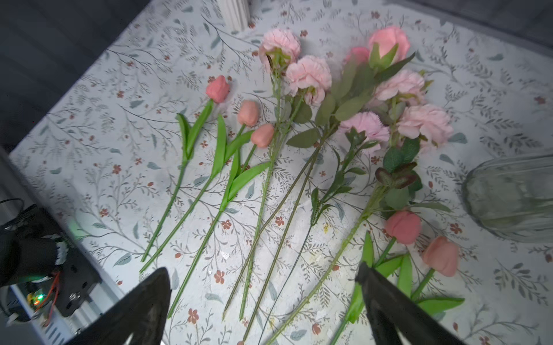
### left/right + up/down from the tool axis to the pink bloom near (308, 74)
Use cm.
6.3 cm right, then 7.5 cm up

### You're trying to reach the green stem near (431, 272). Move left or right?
right

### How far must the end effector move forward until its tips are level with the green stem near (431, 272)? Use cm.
11.7 cm

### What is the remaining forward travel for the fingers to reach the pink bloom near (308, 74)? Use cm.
28.6 cm

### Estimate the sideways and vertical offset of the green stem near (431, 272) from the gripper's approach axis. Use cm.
22.1 cm right, then 14.8 cm down

